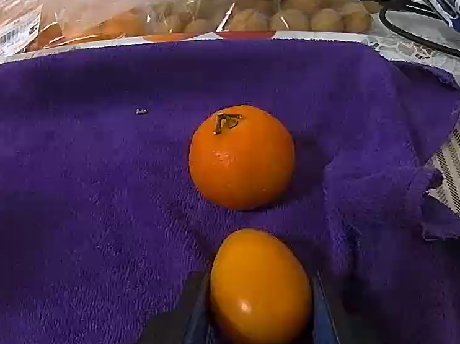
If the robot picked up the purple towel at [64, 224], would it need to carry it left or right to reach the orange at [240, 148]?
right
which way does the orange at [240, 148] move in the image to get to the purple towel at [64, 224], up or down?
down
Does the orange at [240, 148] exceed the width that fits between gripper fingers opened to 2 centimeters? Answer yes or no.
Yes
